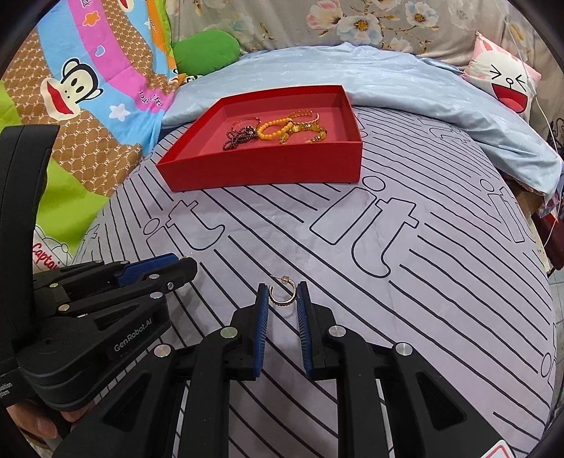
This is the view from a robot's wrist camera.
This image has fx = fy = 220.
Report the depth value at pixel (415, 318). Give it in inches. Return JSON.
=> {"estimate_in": 5.2}
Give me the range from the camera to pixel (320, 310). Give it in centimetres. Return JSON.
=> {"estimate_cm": 8.9}
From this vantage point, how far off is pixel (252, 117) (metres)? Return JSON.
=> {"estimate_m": 0.369}
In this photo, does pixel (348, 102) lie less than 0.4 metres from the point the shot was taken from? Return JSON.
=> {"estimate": true}
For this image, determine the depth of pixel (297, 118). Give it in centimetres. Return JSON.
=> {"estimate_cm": 34.1}
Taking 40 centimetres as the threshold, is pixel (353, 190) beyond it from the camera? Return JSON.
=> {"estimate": false}
